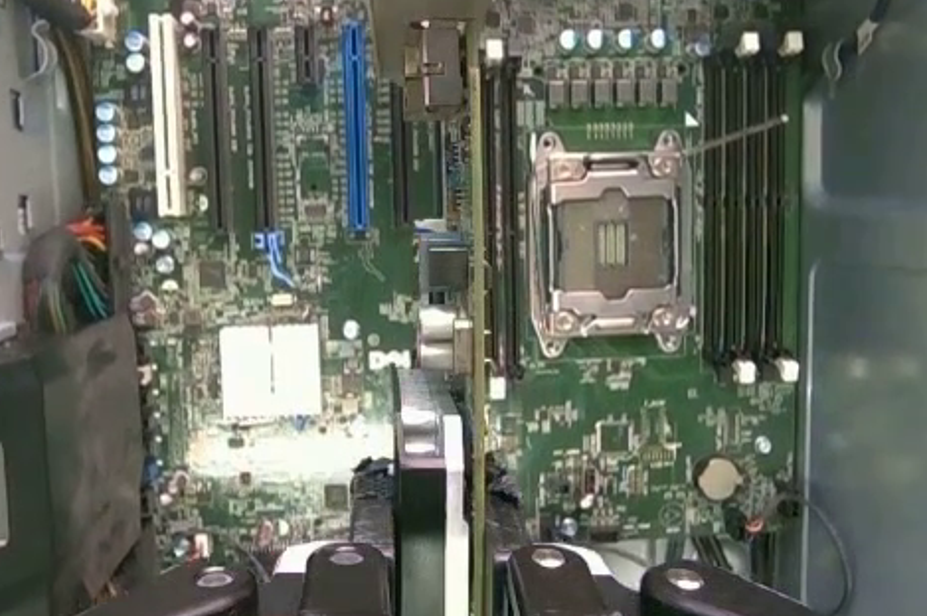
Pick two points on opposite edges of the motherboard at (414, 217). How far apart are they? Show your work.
Actual span ≈ 30.1 cm
Endpoints: (134, 231), (796, 200)
Span in pixels = √((796 - 134)² + (231 - 200)²) = 663 px
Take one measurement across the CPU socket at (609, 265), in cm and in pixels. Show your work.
Actual span ≈ 8.2 cm
Endpoints: (607, 155), (611, 335)
Span in pixels = √((611 - 607)² + (335 - 155)²) = 180 px
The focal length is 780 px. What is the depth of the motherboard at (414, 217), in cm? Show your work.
Distance from the camera = focal length × actual span / span in pixels = 780 × 30.1 / 663 = 35.4 cm
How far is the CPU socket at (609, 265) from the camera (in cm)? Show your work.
Distance from the camera = focal length × actual span / span in pixels = 780 × 8.2 / 180 = 35.5 cm
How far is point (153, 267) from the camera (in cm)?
34.8
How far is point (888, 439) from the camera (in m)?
0.31
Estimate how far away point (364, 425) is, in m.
0.36
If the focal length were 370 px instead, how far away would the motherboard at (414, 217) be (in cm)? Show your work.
Distance from the camera = focal length × actual span / span in pixels = 370 × 30.1 / 663 = 16.8 cm
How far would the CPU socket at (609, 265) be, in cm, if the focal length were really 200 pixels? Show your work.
Distance from the camera = focal length × actual span / span in pixels = 200 × 8.2 / 180 = 9.1 cm
